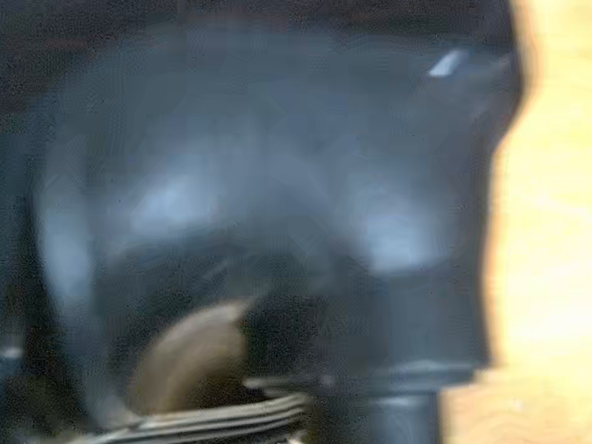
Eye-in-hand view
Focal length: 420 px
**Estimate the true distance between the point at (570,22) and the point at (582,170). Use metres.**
Roughly 0.149 metres

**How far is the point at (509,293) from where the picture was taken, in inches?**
Roughly 12.0 inches

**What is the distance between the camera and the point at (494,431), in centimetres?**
Roughly 27.2 centimetres

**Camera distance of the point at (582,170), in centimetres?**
Roughly 35.2 centimetres

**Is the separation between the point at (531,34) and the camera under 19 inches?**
Yes

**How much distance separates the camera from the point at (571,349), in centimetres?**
Roughly 30.0 centimetres

